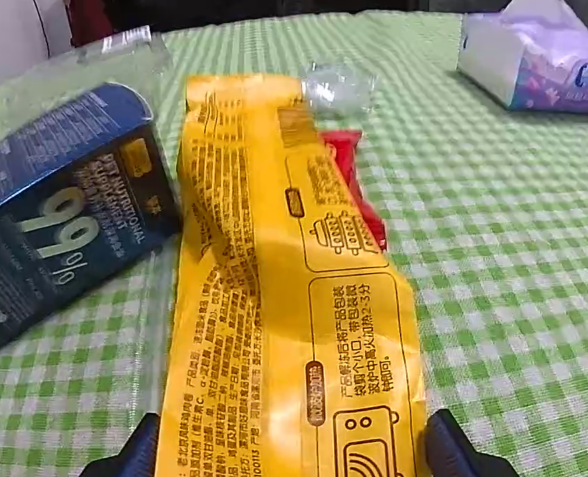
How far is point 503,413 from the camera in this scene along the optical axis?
120 mm

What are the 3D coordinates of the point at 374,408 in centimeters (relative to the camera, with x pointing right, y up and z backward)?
(2.3, -4.9, -11.6)

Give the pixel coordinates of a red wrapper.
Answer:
[351,177]

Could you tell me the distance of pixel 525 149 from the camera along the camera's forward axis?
24.9cm

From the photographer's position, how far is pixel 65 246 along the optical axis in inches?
6.08

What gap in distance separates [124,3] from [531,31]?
36.96 inches

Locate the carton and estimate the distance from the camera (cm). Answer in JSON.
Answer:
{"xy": [50, 233], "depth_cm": 14.7}

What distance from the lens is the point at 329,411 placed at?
117 mm

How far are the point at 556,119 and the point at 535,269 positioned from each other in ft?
0.635

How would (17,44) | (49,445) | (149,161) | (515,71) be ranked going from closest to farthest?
1. (49,445)
2. (149,161)
3. (515,71)
4. (17,44)

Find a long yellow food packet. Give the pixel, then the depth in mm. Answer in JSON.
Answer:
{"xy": [288, 296], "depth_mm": 138}

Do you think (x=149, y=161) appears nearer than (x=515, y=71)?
Yes

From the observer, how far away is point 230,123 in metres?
0.192

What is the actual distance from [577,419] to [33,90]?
1.204 ft

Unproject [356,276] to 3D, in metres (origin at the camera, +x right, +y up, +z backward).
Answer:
(0.020, -0.012, -0.138)

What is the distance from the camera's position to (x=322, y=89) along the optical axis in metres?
0.291

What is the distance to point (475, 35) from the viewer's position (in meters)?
0.309

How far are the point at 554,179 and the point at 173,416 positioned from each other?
23.7 cm

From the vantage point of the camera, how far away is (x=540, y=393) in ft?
0.407

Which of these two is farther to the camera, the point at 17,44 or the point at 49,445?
the point at 17,44
